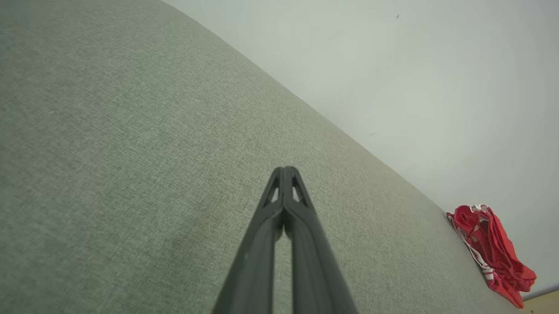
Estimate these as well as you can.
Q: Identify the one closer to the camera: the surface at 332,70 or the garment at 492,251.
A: the garment at 492,251
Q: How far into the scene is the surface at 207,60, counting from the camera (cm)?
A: approx. 29 cm
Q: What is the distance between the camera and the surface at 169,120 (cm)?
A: approx. 19 cm
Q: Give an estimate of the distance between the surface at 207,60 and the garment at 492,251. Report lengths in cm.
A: approx. 60 cm
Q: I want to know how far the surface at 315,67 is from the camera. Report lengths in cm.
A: approx. 57 cm
